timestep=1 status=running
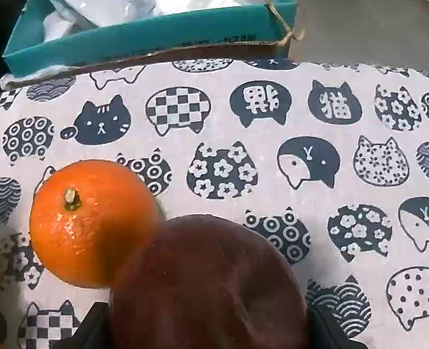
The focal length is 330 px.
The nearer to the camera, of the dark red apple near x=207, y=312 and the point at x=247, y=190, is the dark red apple near x=207, y=312.
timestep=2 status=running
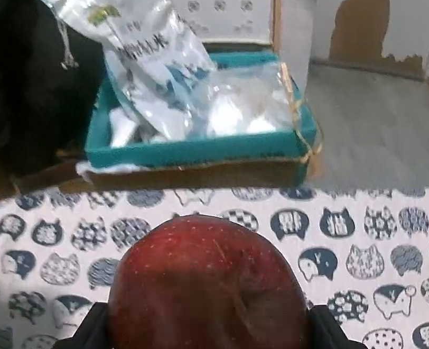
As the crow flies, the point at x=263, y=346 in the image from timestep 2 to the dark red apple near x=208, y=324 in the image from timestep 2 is 1.8 centimeters.
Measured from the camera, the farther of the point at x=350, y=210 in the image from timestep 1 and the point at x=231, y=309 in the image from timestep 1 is the point at x=350, y=210 in the image from timestep 1.
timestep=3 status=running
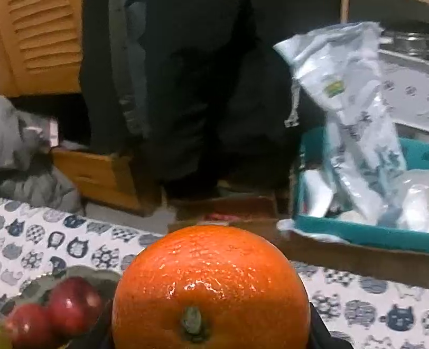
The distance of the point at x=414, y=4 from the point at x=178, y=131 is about 77.8 centimeters.
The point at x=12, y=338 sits 28.7 centimeters from the camera.
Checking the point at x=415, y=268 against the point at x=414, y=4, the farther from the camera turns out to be the point at x=414, y=4.
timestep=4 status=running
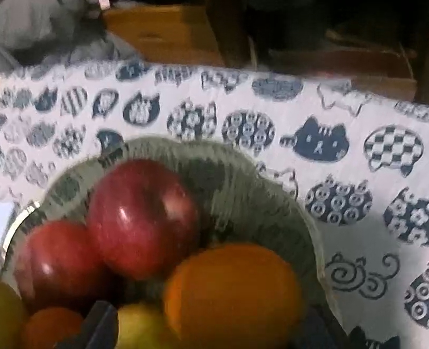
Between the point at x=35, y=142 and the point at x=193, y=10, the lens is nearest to the point at x=35, y=142.
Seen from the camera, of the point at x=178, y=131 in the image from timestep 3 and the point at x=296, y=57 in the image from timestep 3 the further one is the point at x=178, y=131 in the image from timestep 3.
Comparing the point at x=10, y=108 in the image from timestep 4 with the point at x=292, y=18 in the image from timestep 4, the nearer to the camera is the point at x=10, y=108 in the image from timestep 4.
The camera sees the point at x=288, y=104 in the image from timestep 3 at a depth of 57.6 centimeters.
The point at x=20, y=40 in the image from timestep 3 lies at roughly 73.9 centimeters from the camera.
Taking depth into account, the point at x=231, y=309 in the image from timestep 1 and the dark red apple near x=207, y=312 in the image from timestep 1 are 0.7 centimeters apart.
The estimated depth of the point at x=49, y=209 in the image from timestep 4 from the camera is 23.8 centimeters.
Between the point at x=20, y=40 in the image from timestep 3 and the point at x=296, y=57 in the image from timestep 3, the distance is 74.0 centimeters.
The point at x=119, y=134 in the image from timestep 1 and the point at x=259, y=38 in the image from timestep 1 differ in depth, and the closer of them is the point at x=119, y=134 in the image from timestep 1.
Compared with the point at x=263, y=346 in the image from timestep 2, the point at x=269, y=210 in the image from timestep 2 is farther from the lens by 24.1 centimeters.
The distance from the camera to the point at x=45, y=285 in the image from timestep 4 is 16.9 centimeters.
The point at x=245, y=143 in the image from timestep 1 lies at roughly 19.7 centimeters from the camera.
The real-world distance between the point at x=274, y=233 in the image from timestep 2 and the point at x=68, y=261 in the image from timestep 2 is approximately 20.9 centimeters.
